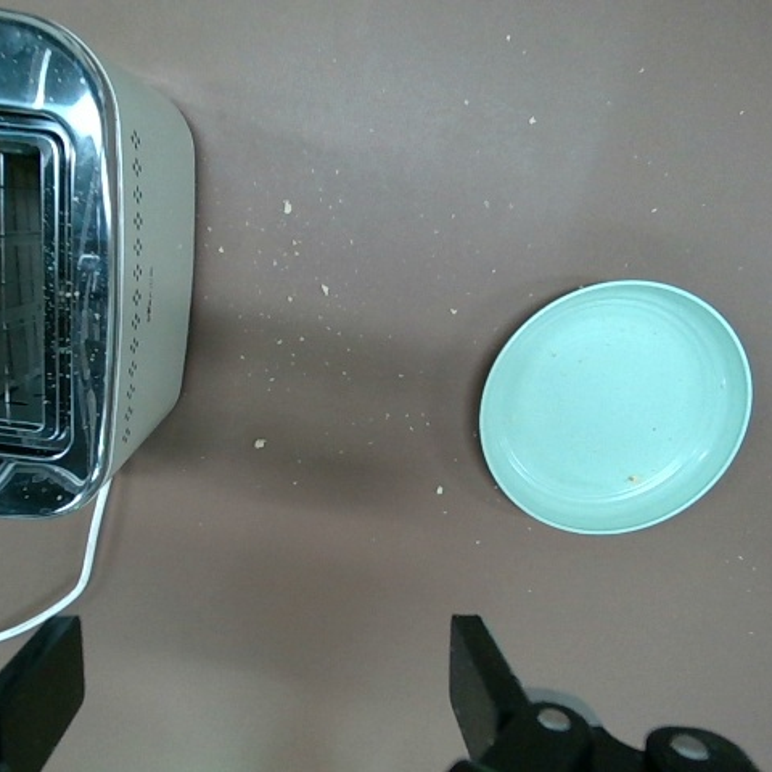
What is the lateral distance, with direction, from the gripper tips to the pale green plate @ [615, 406], in inches? Round it.
=> right: 10
How far must the fingertips go to be at the toaster @ [145, 274], in inches? Round it. Just the number.
=> 9
I'd like to know the vertical offset, gripper frame, from my fingers' line to the pale green plate @ [615, 406]. Report lengths in inches. Round it.
=> up: 1
What is the remaining forward travel for the fingers to reach the pale green plate @ [615, 406], in inches? Round it. Just the number.
=> 13
